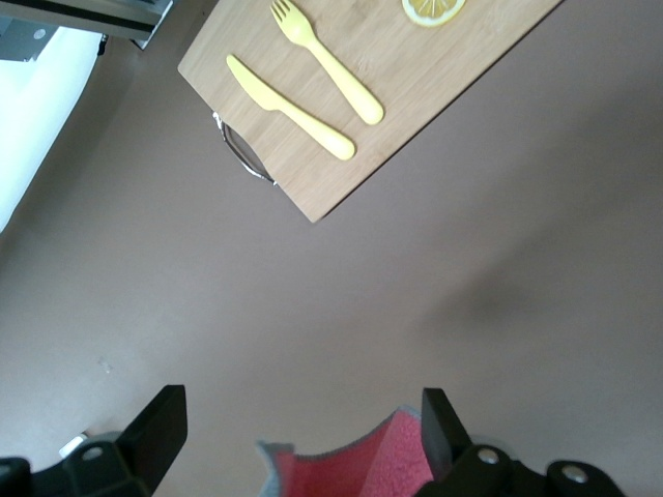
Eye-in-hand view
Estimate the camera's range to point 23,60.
~532mm.

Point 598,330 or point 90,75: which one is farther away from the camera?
Point 90,75.

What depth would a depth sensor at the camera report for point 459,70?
~367mm.

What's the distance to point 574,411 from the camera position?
~452mm.

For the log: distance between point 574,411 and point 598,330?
~106mm.

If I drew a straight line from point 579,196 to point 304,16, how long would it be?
~317mm.

